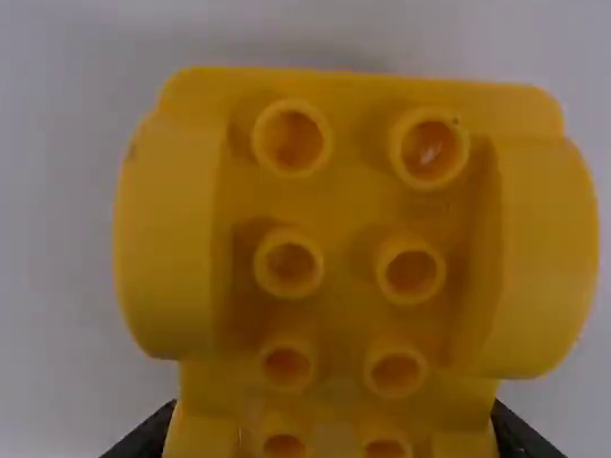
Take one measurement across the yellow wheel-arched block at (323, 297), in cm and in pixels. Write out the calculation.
Real size ≈ 6.2 cm
Opposite edges: (118, 297), (592, 297)
Size in pixels = 592 - 118 = 474 px
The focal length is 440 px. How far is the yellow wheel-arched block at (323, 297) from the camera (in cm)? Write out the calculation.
Distance from the camera = focal length × real size / size in pixels = 440 × 6.2 / 474 = 5.8 cm
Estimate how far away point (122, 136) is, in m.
0.092
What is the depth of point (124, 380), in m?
0.111
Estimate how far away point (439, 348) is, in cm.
7.0
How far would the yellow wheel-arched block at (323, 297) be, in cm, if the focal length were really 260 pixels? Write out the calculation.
Distance from the camera = focal length × real size / size in pixels = 260 × 6.2 / 474 = 3.4 cm
